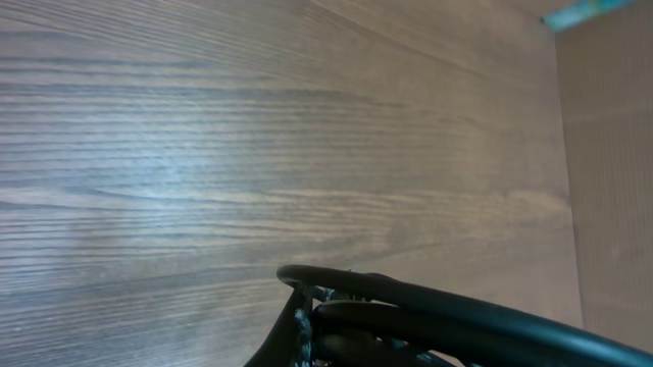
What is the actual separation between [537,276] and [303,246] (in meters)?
0.49

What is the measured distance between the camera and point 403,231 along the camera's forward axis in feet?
1.41

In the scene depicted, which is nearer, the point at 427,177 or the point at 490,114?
the point at 427,177

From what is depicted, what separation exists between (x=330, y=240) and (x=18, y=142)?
0.28m

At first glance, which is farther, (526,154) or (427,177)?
(526,154)

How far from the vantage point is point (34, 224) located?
0.768 ft

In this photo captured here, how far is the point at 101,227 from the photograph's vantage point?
255 mm

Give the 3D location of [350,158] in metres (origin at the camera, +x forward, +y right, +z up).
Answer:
(0.395, 0.027, 0.030)

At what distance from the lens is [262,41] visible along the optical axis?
0.35m

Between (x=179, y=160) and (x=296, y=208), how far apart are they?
0.12m

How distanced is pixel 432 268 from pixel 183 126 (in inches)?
14.02

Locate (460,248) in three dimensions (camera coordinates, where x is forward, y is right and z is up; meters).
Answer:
(0.490, 0.197, -0.095)

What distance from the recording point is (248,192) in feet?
1.06

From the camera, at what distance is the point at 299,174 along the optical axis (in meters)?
0.35

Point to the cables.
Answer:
(439, 312)

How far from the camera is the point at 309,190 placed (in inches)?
14.16

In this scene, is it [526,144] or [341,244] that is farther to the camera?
[526,144]

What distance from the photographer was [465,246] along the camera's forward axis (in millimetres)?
499
